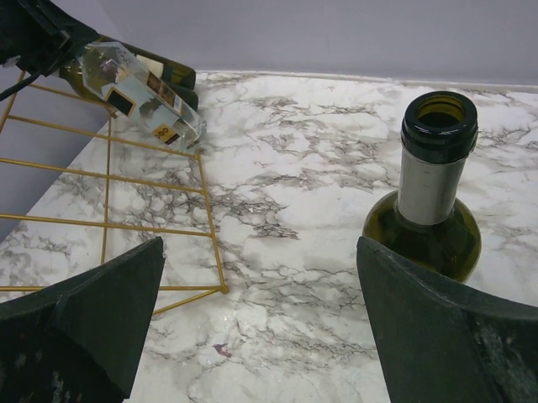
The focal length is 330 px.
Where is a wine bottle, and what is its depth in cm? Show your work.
Location: (116, 77)
Edge pixels: (125, 114), (157, 77)
Size in the image = √((157 − 125)² + (114 − 77)²) = 49 px
Physical size ≈ 7.6 cm
Depth = focal length × physical size / size in the image = 330 × 7.6 / 49 = 51.2 cm
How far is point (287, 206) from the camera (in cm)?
48.4
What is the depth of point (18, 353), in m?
0.067
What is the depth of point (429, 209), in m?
0.169
